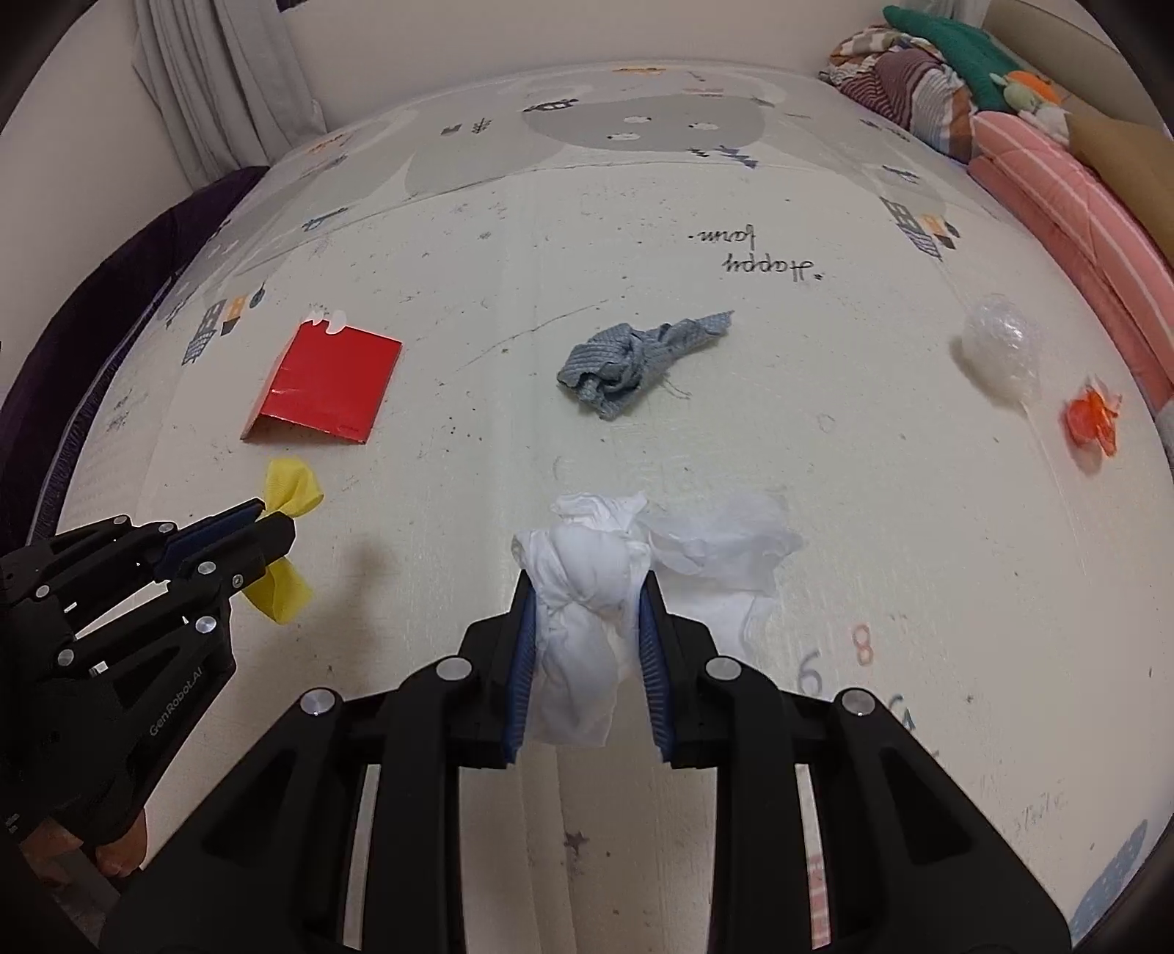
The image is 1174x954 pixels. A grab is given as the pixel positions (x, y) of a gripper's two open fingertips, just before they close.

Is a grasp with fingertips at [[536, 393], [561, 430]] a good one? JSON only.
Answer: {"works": false, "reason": "misses"}

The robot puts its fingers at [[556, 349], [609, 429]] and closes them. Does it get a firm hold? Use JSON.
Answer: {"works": true}

